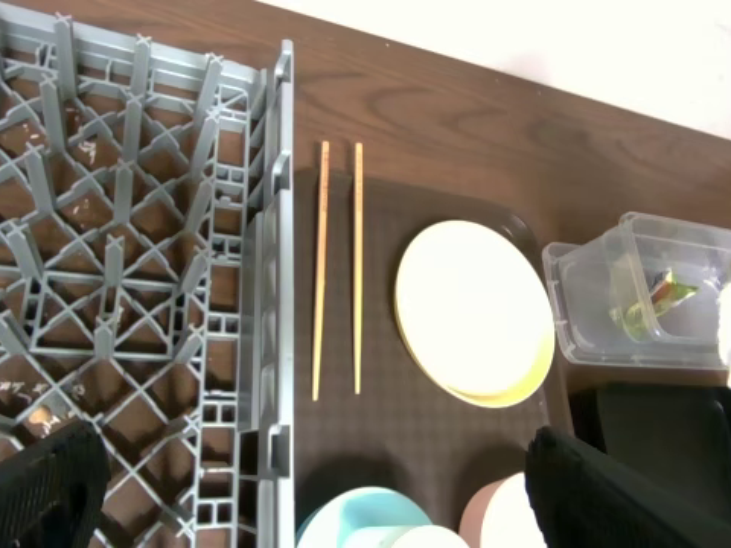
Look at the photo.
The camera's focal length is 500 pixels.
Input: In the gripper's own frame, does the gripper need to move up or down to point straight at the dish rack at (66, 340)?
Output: Down
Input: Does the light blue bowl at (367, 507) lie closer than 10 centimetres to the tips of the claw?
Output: No
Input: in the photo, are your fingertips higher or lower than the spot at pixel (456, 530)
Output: Higher
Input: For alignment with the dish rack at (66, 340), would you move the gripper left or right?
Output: Left
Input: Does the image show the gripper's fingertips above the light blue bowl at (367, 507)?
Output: Yes
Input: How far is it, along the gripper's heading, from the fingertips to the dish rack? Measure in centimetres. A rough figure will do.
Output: 22 centimetres
